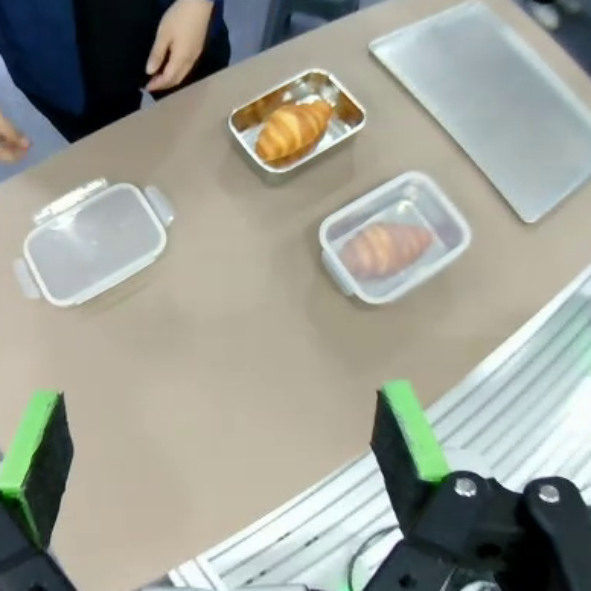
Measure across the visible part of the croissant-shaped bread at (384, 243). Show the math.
Physical size ≈ 7.5 cm
Edge pixels: (375, 222), (397, 271)
Size in pixels = sqrt((397 - 375)^2 + (271 - 222)^2) = 54 px
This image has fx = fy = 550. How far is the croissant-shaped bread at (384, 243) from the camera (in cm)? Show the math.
Distance from the camera = focal length * physical size / size in pixels = 550 * 7.5 / 54 = 76.4 cm
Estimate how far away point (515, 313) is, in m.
0.708
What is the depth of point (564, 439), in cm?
75.9
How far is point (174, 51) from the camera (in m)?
0.753
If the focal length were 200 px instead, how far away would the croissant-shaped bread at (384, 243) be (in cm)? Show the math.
Distance from the camera = focal length * physical size / size in pixels = 200 * 7.5 / 54 = 27.8 cm
